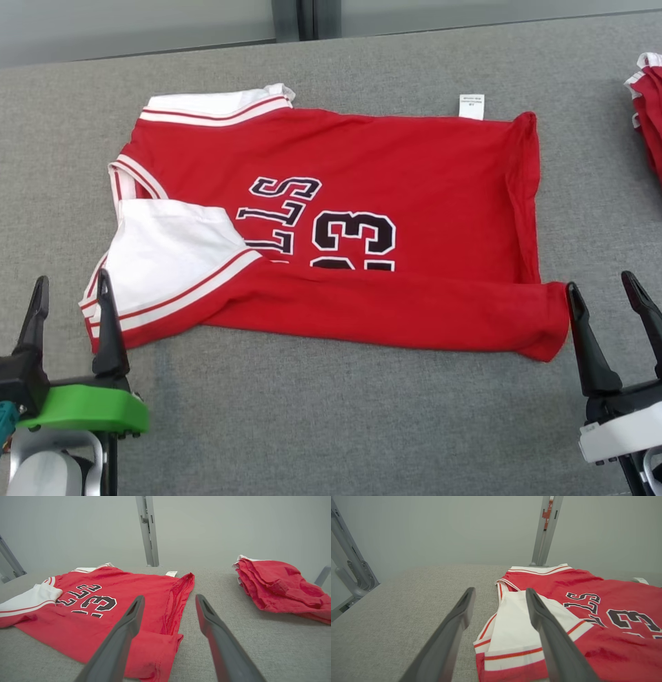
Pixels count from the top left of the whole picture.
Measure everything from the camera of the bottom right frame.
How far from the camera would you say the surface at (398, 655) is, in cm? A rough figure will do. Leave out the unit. 16
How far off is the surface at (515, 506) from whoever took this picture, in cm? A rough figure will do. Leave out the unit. 55
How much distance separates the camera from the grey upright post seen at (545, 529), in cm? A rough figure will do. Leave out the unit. 60
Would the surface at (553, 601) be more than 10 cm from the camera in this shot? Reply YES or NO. YES
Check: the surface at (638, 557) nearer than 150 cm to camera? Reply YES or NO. YES
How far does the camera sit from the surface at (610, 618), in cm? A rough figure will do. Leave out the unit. 21
